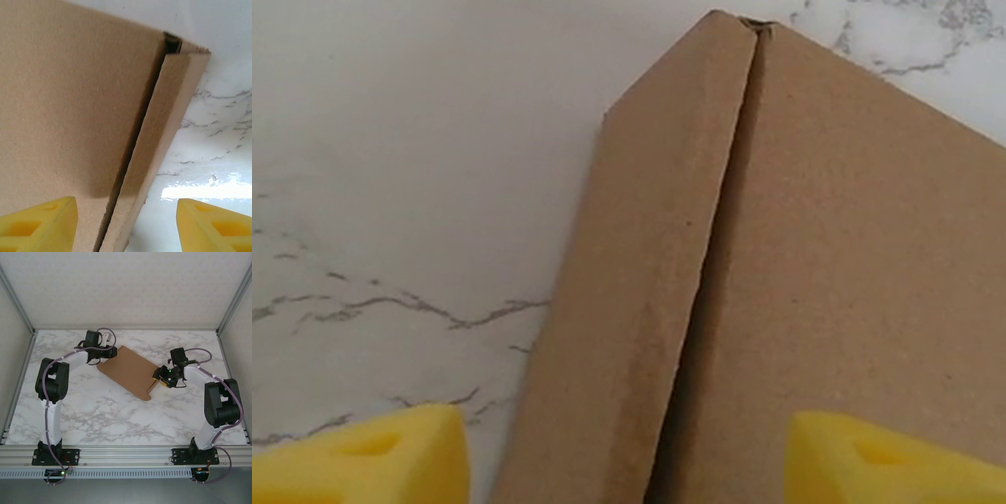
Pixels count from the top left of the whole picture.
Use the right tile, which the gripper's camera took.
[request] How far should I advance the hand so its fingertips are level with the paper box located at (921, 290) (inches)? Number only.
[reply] 1.6
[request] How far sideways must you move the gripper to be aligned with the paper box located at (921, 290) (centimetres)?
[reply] right 4.9
